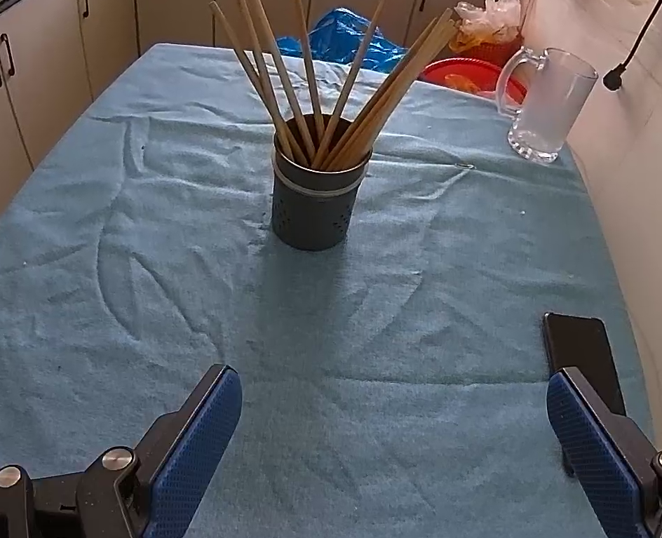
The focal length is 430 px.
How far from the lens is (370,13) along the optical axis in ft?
4.322

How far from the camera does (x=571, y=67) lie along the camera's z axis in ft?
1.542

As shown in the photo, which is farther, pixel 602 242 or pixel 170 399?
pixel 602 242

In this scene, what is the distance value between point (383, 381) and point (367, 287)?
0.089 metres

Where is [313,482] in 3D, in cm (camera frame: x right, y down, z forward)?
(-1.6, 14.8, 27.3)

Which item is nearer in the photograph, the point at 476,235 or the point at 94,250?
the point at 94,250

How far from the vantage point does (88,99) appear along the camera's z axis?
1287mm

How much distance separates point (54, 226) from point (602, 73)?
932mm

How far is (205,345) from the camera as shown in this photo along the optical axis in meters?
0.329

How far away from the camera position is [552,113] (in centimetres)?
48.3

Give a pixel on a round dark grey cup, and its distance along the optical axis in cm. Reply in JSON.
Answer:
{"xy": [315, 206], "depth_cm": 34.8}

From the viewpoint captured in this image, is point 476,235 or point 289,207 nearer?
point 289,207

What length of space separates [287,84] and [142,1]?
152.1 centimetres

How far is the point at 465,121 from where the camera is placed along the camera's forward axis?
1.874 feet

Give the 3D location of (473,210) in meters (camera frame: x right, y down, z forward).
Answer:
(0.158, -0.065, 0.458)

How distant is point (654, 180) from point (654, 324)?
0.729 ft

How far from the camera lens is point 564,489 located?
0.274 metres

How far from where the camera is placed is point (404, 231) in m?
0.427
